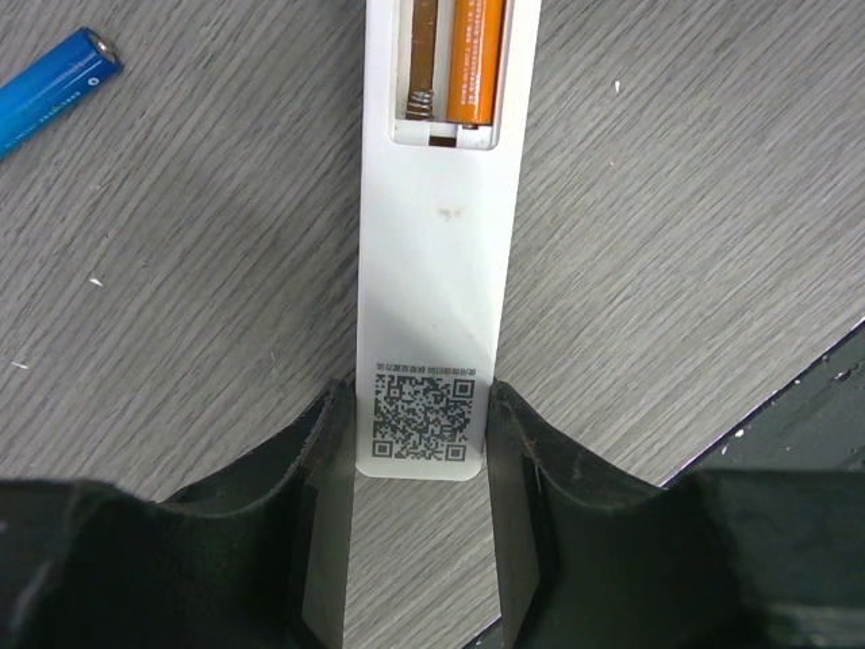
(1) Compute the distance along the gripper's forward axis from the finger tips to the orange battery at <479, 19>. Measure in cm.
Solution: Estimated 3.7cm.
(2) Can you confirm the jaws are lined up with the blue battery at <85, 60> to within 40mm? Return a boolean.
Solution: False
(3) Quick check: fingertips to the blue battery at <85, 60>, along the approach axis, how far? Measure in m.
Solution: 0.037m from the fingertips.
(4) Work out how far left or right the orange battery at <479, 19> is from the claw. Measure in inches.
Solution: I'd say 0.5in to the right.
